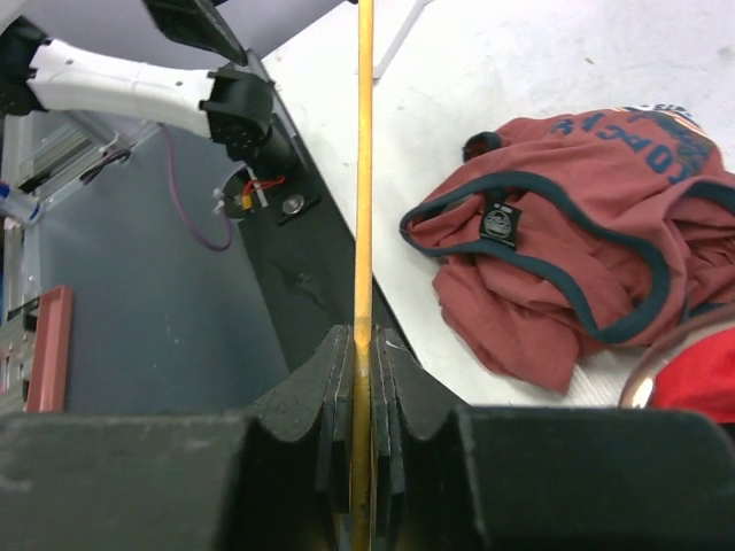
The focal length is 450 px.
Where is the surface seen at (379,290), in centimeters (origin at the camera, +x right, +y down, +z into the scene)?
(1.6, 1.9, 51.1)

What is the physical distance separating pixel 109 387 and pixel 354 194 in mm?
418

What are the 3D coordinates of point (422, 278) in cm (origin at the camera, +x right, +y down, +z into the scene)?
(6.2, 0.5, 49.4)

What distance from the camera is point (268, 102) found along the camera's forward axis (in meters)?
0.540

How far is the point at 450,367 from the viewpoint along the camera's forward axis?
1.454 ft

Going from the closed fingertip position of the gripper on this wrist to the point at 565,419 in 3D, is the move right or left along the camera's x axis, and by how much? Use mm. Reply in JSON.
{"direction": "right", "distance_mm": 18}

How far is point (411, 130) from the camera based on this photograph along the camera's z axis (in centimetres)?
58.5

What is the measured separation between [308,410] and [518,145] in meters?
0.410

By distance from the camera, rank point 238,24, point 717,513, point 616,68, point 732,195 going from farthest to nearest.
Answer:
point 238,24, point 616,68, point 732,195, point 717,513

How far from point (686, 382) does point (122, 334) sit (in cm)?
65.0

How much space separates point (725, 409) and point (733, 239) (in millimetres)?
184

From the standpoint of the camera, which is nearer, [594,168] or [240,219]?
[594,168]

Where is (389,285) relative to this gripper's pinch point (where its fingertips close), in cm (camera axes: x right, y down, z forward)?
(3.0, -0.6, 35.6)

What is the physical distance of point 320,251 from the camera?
56.0 cm

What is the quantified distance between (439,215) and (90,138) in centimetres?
68.2

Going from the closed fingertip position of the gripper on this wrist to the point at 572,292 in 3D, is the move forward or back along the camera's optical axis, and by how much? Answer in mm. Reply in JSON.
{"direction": "forward", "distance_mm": 210}

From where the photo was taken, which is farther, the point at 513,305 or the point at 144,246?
the point at 144,246

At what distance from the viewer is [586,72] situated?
521mm

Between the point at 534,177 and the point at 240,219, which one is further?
the point at 240,219

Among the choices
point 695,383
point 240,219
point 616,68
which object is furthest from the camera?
point 240,219

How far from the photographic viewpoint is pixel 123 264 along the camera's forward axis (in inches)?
27.35

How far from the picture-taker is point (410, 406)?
81 millimetres

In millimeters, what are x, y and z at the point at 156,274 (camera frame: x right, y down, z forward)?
(-304, 2, 657)

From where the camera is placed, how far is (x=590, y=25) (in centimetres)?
54.5

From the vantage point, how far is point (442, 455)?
42mm

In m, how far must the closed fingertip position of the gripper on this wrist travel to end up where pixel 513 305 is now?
0.278

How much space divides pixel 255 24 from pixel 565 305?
70.0 cm
